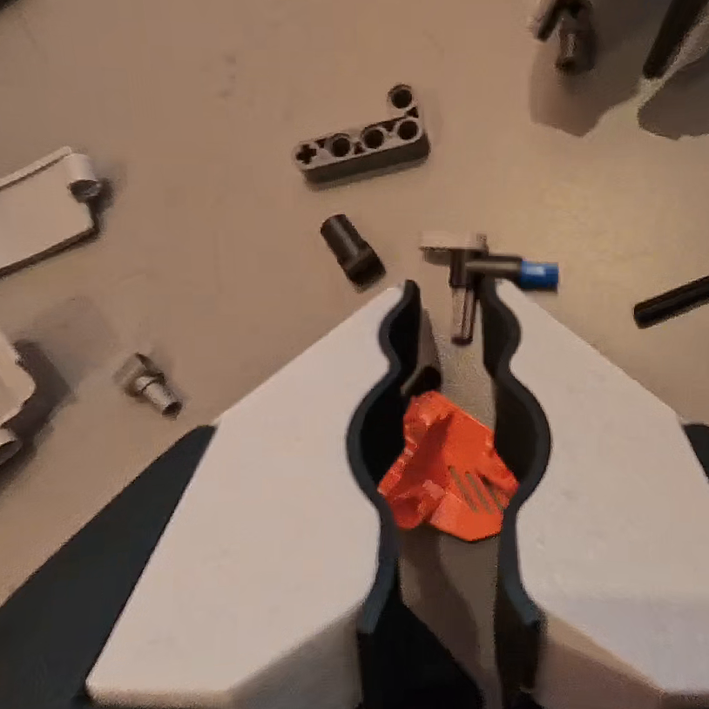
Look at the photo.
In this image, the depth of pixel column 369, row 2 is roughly 17.7 cm.
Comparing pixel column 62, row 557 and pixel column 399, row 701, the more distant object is pixel column 399, row 701.
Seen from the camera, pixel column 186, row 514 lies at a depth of 8.4 cm.
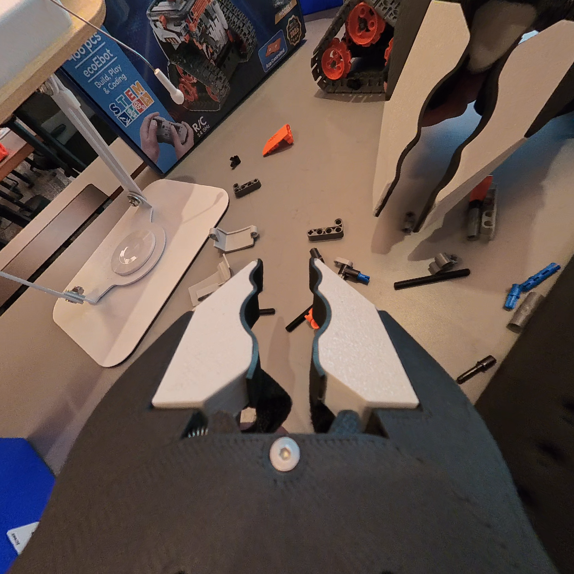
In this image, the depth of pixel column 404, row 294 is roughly 17.1 cm.
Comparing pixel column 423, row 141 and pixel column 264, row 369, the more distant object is pixel column 423, row 141.
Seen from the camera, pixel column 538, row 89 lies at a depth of 11.1 cm.
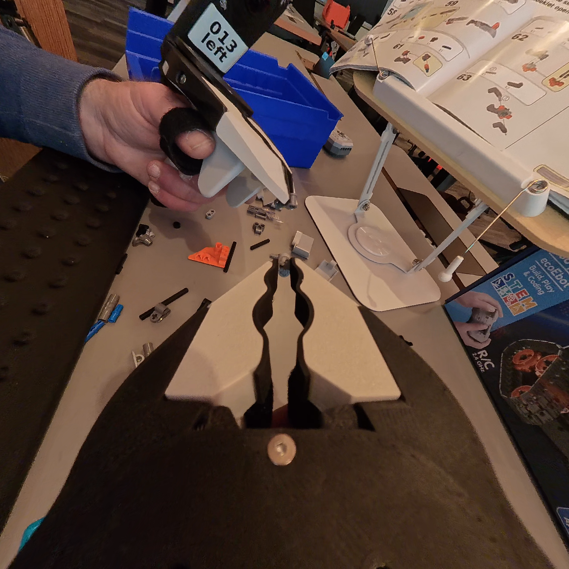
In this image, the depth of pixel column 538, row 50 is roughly 21.3 cm.
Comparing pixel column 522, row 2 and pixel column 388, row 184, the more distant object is pixel column 388, row 184.
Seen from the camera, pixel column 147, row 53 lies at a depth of 38.4 cm.
